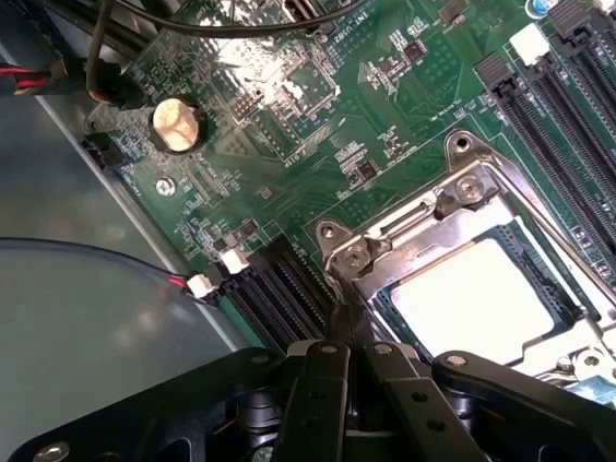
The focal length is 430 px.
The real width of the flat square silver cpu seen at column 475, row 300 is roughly 4.2 cm.
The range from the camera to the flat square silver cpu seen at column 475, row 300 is 14.5 cm.
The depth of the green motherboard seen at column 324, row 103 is 14.9 cm.
